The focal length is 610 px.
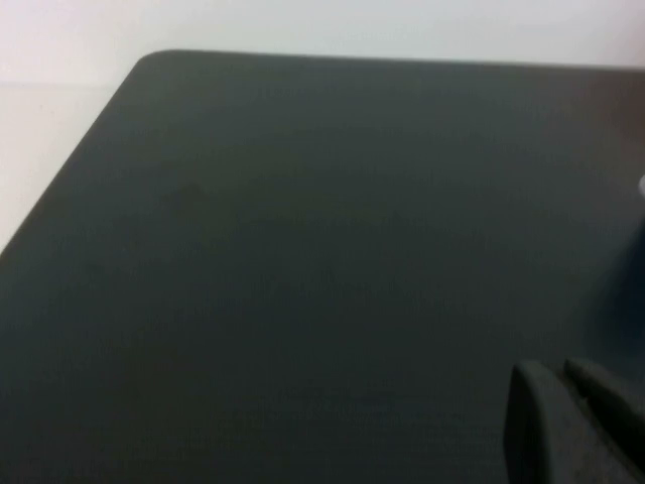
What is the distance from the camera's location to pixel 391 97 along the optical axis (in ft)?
1.503

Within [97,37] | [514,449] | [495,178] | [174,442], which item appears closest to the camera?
[514,449]

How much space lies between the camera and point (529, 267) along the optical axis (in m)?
0.300

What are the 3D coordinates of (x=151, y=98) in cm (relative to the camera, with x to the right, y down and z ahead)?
(-12.4, -11.3, 45.3)

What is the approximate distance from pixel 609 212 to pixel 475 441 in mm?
178

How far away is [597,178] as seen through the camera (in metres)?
0.369

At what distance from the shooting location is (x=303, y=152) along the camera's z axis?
392 millimetres

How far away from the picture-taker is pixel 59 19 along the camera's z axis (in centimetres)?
49.1

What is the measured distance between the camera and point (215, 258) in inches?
12.16

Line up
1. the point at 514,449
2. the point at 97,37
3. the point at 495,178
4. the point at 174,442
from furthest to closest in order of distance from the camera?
the point at 97,37 → the point at 495,178 → the point at 174,442 → the point at 514,449

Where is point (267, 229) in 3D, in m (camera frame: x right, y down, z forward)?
(-0.028, -0.011, 0.328)

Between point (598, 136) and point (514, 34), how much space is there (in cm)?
15.4

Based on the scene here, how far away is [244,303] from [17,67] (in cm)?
36.2

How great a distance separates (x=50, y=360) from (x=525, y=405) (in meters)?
0.216

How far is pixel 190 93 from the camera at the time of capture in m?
0.459

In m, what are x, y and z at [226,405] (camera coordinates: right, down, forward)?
(-0.036, 0.061, 0.240)

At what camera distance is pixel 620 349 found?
0.859ft

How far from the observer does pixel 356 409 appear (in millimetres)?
238

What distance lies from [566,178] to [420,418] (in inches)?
8.00

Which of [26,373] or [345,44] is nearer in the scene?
[26,373]

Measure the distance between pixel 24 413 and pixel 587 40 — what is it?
511 millimetres

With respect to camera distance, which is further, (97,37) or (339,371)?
(97,37)

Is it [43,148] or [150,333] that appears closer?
[150,333]
